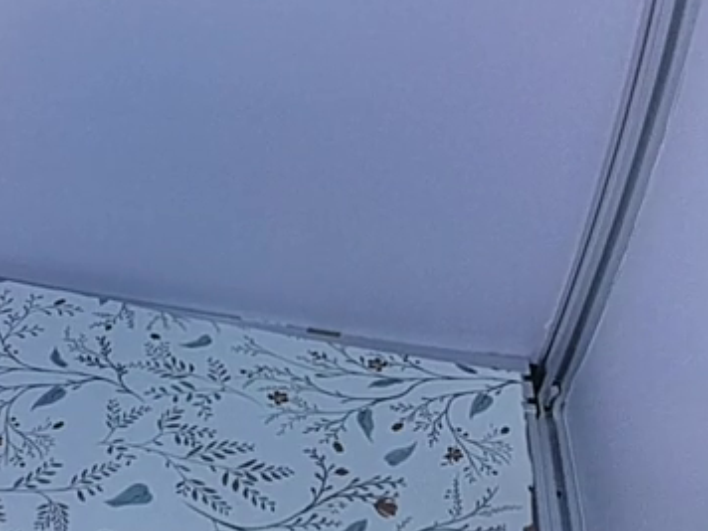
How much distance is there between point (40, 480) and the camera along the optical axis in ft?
1.37

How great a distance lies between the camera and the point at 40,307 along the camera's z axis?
56.8cm

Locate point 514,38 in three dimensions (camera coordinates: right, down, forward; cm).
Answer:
(11.6, -16.0, 45.8)

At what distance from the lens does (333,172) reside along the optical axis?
20.74 inches

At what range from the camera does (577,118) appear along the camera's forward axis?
0.49 metres

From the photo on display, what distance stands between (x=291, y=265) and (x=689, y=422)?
344mm

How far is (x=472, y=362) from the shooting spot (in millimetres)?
582

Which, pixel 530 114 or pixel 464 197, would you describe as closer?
pixel 530 114

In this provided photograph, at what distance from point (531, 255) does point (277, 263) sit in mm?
216

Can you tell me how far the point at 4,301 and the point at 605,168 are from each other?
1.750 feet

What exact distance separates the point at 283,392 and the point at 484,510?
18.1cm

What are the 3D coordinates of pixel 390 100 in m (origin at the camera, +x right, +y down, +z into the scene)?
(0.028, -0.121, 0.491)

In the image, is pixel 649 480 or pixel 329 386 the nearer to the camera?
pixel 649 480

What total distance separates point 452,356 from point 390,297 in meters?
0.08

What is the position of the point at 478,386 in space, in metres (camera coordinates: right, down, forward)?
(0.105, 0.102, 0.560)

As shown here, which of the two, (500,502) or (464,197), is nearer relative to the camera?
(500,502)

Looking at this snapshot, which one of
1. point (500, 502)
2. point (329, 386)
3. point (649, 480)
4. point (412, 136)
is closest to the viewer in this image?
point (649, 480)

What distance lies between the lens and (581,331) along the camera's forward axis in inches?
22.15

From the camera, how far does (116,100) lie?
504 millimetres

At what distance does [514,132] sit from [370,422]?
24.6 centimetres

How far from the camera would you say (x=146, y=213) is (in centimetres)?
56.0

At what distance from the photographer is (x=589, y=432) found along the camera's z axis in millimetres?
510

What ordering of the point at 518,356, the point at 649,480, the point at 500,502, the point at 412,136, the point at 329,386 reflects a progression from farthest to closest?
the point at 518,356 → the point at 329,386 → the point at 412,136 → the point at 500,502 → the point at 649,480
